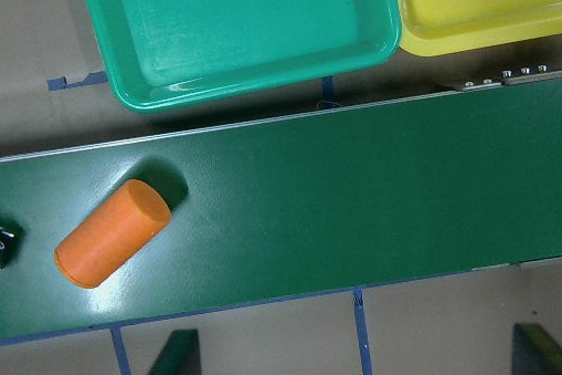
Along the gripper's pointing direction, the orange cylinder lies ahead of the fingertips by 22.2 cm.
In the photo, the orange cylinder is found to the left of the gripper.
